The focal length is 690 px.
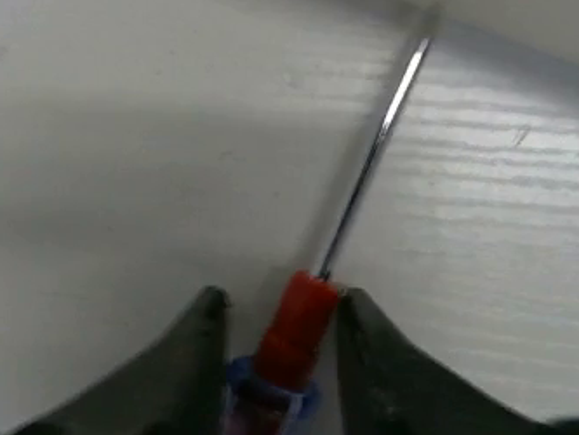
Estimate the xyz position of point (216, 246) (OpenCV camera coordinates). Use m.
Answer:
(-0.016, 0.006, 0.149)

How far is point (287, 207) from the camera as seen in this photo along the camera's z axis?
0.147 metres

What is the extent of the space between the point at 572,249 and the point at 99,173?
0.103m

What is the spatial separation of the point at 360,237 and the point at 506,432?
78 mm

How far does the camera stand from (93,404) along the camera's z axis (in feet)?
0.279

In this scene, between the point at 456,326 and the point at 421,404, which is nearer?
the point at 421,404

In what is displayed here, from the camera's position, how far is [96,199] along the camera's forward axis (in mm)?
150

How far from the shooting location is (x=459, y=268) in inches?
5.74

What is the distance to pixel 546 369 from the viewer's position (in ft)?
0.479

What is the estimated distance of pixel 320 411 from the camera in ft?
0.486

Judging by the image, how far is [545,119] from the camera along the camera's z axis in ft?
0.467

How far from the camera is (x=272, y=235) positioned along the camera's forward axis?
0.486 ft

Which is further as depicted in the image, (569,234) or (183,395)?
(569,234)

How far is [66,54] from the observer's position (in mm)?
149

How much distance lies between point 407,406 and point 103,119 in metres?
0.097

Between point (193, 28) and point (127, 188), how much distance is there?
0.038 meters

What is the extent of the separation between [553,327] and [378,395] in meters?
0.073

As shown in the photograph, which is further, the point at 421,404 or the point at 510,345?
the point at 510,345

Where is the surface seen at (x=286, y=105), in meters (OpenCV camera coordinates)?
(-0.001, -0.024, 0.146)

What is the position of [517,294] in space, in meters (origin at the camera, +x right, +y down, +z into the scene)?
(0.048, 0.016, 0.145)

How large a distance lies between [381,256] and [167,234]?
47 mm
